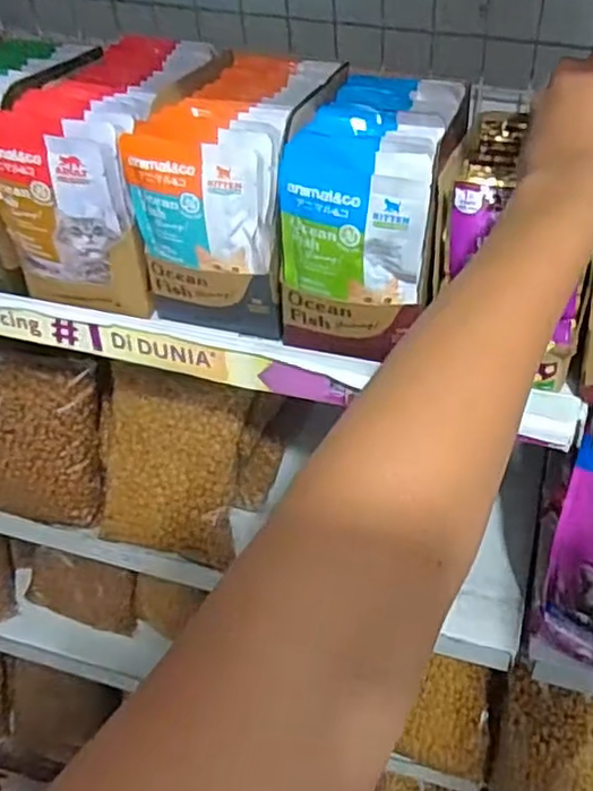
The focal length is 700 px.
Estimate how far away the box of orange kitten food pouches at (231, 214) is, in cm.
54.3
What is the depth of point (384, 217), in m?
0.461
